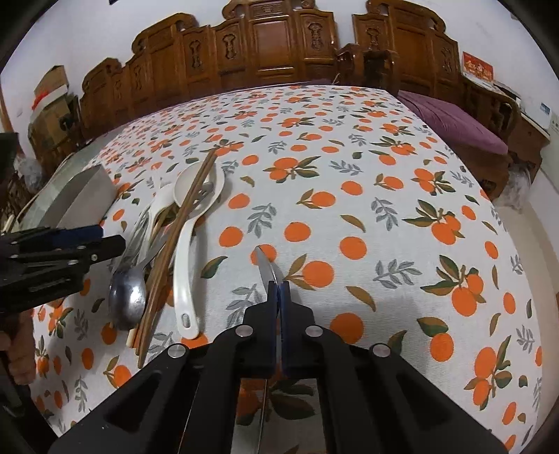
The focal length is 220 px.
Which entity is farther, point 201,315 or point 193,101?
point 193,101

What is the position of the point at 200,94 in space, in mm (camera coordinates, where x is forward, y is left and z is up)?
(1037, 473, 853)

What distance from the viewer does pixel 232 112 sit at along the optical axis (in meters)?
0.388

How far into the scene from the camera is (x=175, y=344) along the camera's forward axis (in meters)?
0.066

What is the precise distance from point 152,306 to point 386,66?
89.3 cm

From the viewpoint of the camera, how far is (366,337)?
113mm

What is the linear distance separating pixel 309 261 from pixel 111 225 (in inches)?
9.52

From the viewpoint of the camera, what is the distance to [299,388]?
3.93 inches

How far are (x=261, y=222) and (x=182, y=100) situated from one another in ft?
4.430

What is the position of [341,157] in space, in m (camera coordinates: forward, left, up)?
(0.232, -0.074, 0.091)

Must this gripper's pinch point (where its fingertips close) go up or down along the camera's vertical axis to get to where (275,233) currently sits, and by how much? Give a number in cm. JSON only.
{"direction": "up", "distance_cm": 3.9}

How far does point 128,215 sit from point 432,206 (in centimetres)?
33.9

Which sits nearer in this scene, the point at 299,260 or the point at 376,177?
the point at 299,260

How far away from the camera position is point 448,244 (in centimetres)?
14.3

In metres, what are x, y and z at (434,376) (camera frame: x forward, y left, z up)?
(0.086, -0.098, -0.088)

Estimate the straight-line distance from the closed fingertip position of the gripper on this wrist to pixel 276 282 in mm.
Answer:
14

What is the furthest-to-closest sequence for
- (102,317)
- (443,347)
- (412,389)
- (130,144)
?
(130,144) → (102,317) → (443,347) → (412,389)

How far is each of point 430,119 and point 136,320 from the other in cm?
88.1

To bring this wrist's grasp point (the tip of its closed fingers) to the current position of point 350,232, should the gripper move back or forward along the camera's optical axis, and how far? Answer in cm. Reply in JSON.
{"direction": "forward", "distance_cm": 3.6}

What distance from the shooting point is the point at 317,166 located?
224 millimetres

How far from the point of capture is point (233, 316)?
133 millimetres

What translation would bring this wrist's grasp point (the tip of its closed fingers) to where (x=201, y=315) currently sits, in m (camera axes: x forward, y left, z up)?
(0.006, 0.054, -0.019)

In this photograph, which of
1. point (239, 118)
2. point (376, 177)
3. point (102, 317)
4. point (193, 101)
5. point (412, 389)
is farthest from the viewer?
point (193, 101)

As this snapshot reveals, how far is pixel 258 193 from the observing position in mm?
206

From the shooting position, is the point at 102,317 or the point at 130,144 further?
the point at 130,144

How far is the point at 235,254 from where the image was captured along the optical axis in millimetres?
164

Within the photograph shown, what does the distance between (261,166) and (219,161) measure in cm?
6.1
